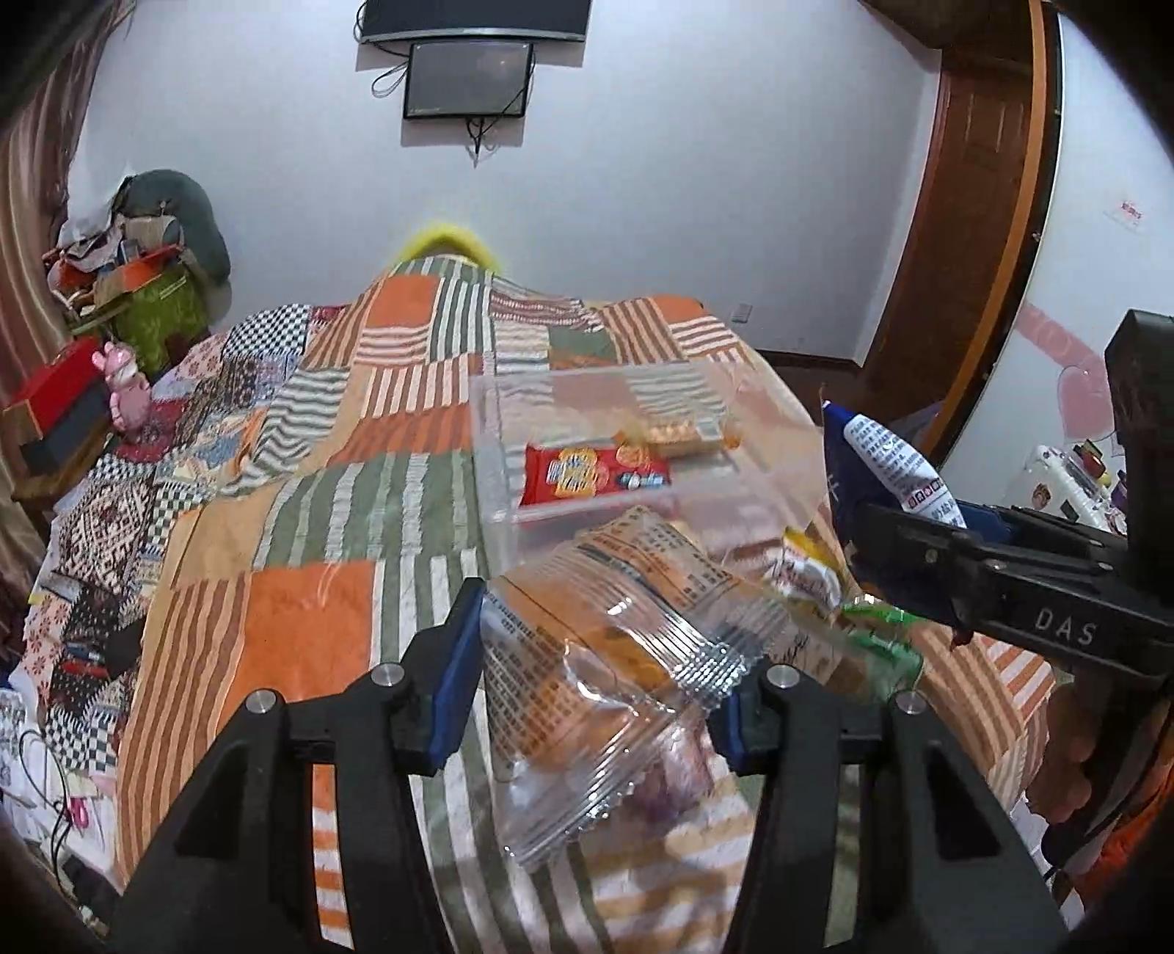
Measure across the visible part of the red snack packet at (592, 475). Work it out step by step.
Actual size: about 10.8 cm
Endpoints: (525, 476), (670, 474)
Size in the image = sqrt((670 - 525)^2 + (476 - 474)^2) = 145 px
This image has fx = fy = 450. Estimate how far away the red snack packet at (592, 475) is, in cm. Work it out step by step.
Distance from the camera = focal length * actual size / size in the image = 450 * 10.8 / 145 = 33.5 cm
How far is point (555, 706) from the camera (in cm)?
8.6
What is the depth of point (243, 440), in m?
0.49
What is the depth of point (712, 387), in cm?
64.0
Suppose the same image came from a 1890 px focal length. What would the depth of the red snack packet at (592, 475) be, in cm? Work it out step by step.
Distance from the camera = focal length * actual size / size in the image = 1890 * 10.8 / 145 = 140.8 cm
